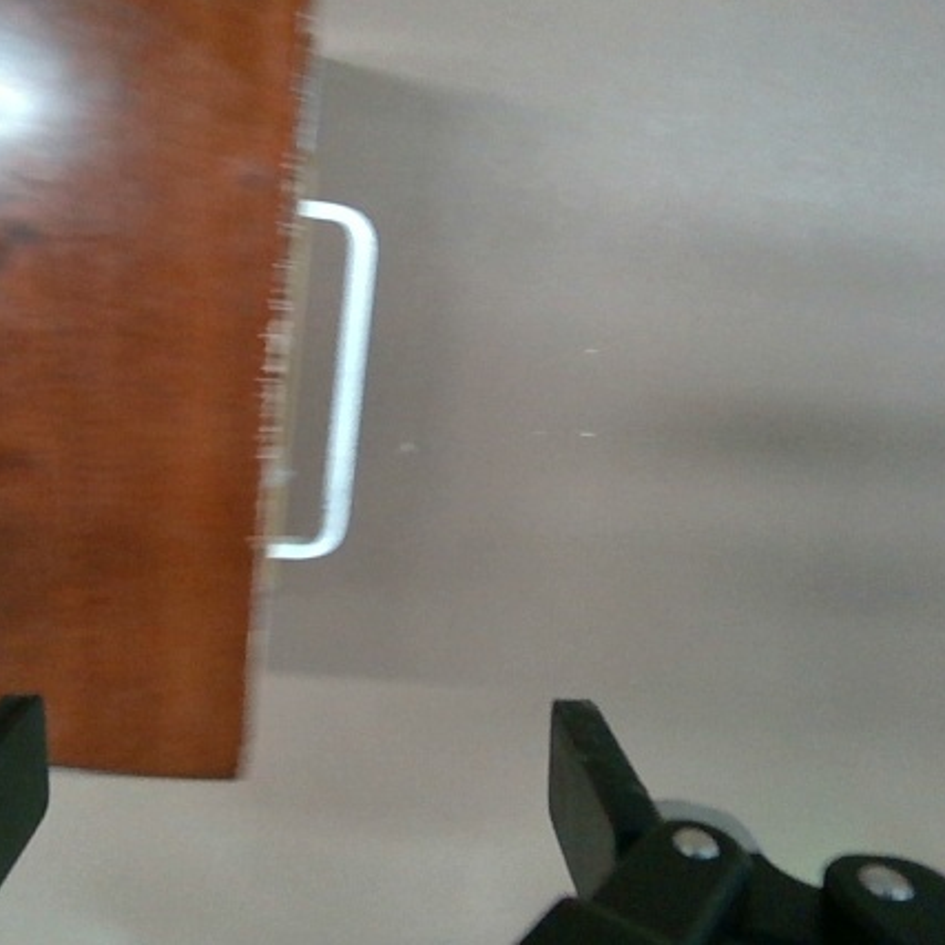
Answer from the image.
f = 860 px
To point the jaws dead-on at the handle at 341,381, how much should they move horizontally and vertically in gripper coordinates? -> 0.3 cm right / 5.5 cm up
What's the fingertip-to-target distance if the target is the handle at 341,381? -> roughly 39.5 cm
